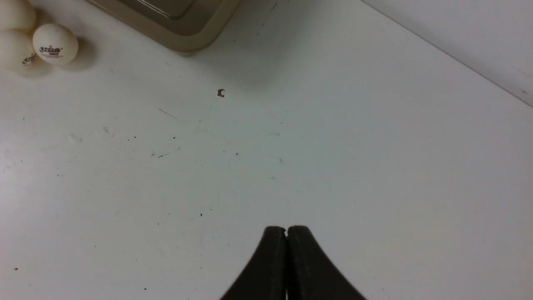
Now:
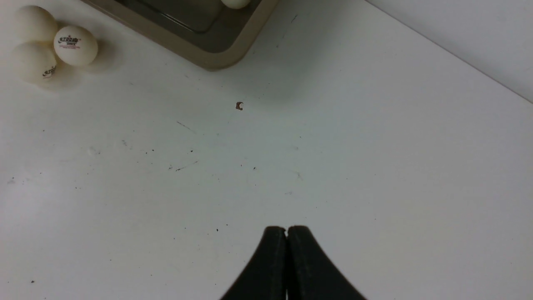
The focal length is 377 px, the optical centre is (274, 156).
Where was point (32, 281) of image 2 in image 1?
[16, 268]
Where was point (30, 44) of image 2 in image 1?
[9, 31]
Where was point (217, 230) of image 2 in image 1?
[200, 214]
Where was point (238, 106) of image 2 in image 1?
[220, 93]
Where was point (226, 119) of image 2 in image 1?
[207, 106]
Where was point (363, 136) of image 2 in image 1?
[342, 121]
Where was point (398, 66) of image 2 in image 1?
[375, 54]
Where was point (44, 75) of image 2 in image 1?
[24, 62]
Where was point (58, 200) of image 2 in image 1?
[39, 187]
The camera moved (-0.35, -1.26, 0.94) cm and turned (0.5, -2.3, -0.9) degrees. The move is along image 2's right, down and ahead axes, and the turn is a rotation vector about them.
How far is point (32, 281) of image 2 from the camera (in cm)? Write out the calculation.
Same point in image 1: (16, 268)
Lens distortion: small
Corrected for the turn = (16, 268) rotated by (-0.5, 2.3, 0.9) degrees = (35, 265)
Shift in y = 265 - 281 = -16 px
Pixels from centre = 265 - 156 = 109 px
Depth = (focal length * move down - pixels from centre * move ahead) / shift = (377 * (-1.26) - 109 * 0.94) / (-16) = (-475.02 - 102.46) / (-16) = -577.48 / (-16) = 36.1 cm
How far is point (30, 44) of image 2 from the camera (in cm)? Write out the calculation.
Same point in image 1: (9, 31)
Lens distortion: small
Corrected for the turn = (9, 31) rotated by (-0.5, 2.3, 0.9) degrees = (34, 34)
Shift in y = 34 - 44 = -10 px
Pixels from centre = 34 - 156 = -122 px
Depth = (focal length * move down - pixels from centre * move ahead) / shift = (377 * (-1.26) - (-122) * 0.94) / (-10) = (-475.02 - (-114.68)) / (-10) = -360.34 / (-10) = 36.0 cm
